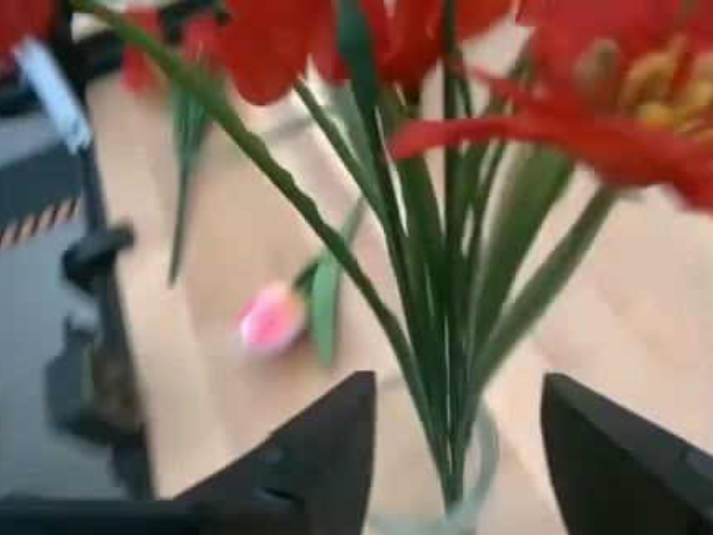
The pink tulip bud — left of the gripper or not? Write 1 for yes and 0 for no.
1
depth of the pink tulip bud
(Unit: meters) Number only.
0.316
